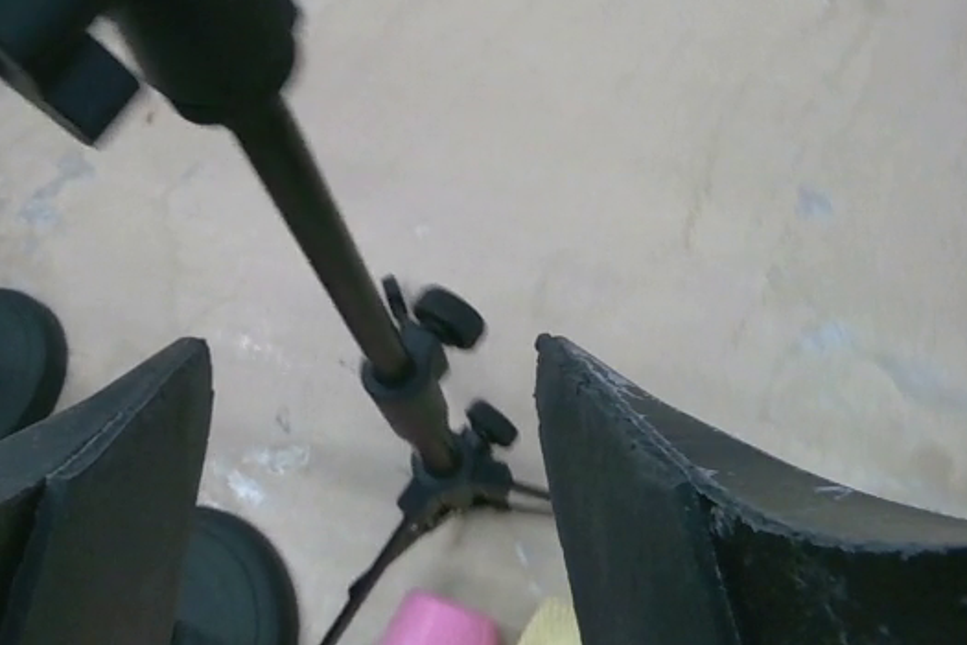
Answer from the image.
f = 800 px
1. Given the gripper's current pointing direction, how far ahead of the fingertips is the tripod pole seen at (334, 247)? (in mm) Roughly is fine.
24 mm.
2. How far left/right must the TCP travel to sit in line with the tripod pole seen at (334, 247)? (in mm) Roughly is fine.
Left: 6 mm.
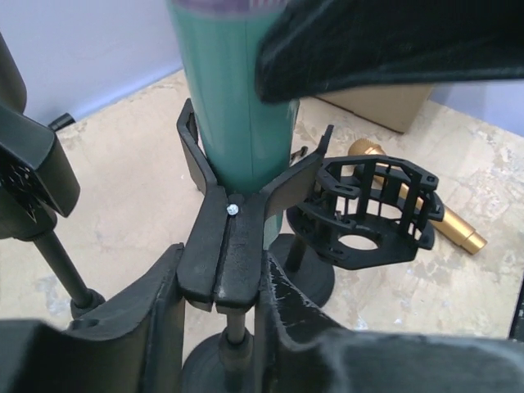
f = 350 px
3. Given the gripper's current pointing direction, how far ahead of the fingertips is the gold microphone seen at (458, 231)? (in mm) Roughly is fine.
203 mm.
4. How far left/right must the TCP travel to sit in line with the gold microphone seen at (458, 231)? (in mm) Roughly is fine.
Right: 305 mm.
